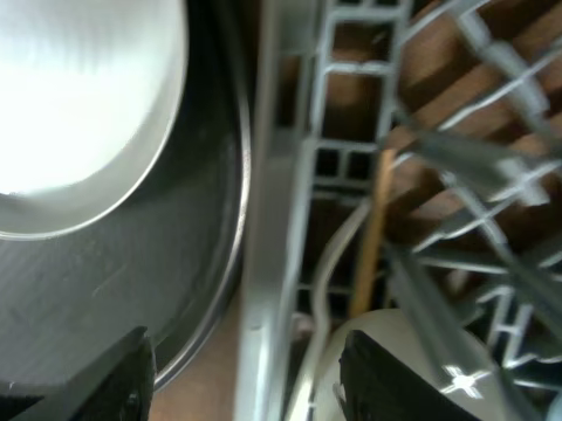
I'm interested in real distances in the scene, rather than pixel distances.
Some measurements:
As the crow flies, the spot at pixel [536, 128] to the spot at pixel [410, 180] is 5 cm.
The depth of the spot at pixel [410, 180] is 17 cm.
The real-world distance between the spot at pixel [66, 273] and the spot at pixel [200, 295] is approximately 8 cm.
